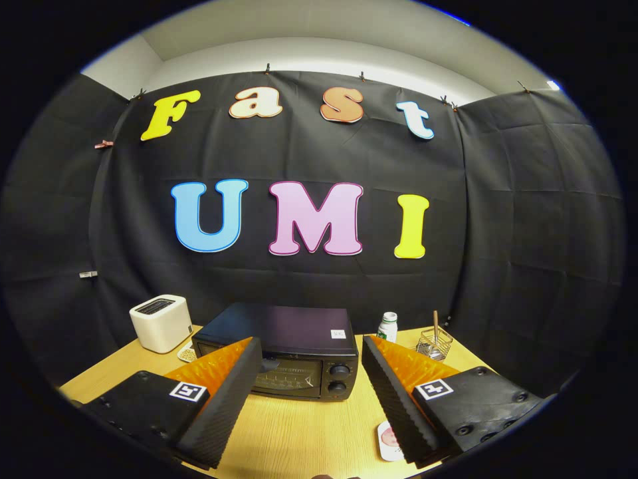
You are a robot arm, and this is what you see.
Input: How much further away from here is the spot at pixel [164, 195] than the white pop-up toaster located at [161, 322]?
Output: 0.263 metres, approximately.
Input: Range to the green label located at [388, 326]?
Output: Close to 0.492 metres.
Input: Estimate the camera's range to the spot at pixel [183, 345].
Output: Its depth is about 0.526 metres.
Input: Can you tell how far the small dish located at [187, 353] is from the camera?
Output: Estimated at 0.468 metres.
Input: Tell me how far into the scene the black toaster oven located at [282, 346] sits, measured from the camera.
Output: I'd say 0.347 metres.
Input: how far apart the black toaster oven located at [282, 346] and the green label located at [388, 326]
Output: That's roughly 0.285 metres.
